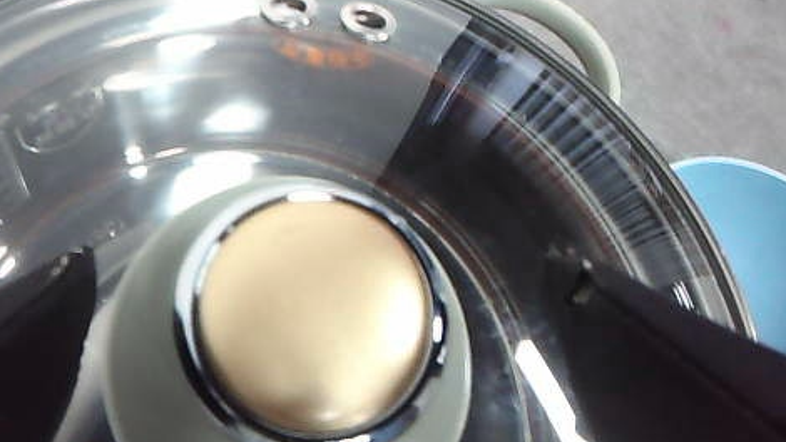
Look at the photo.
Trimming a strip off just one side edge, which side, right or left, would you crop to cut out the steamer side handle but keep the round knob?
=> right
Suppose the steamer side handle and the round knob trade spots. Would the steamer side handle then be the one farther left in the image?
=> yes
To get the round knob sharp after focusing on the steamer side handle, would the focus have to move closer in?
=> yes
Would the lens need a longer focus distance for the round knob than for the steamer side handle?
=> no
